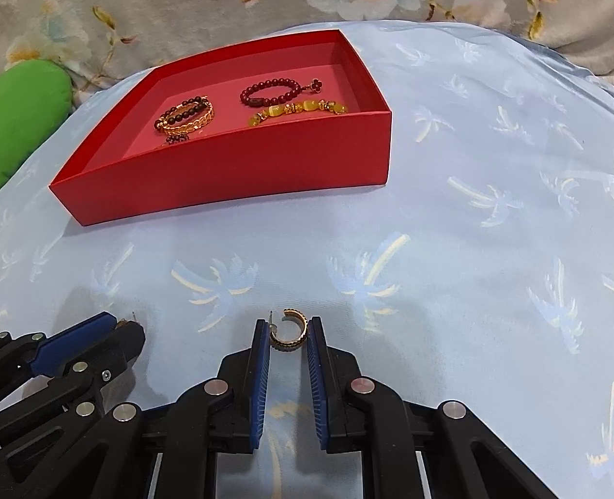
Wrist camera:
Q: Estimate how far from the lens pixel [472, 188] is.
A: 167 mm
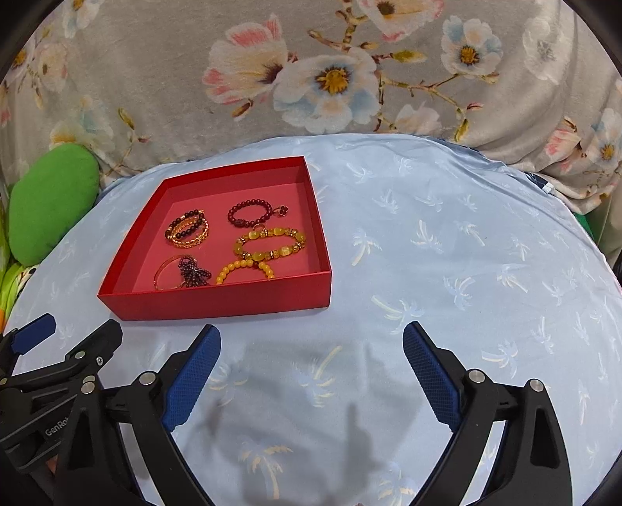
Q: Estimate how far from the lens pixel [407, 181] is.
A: 369 mm
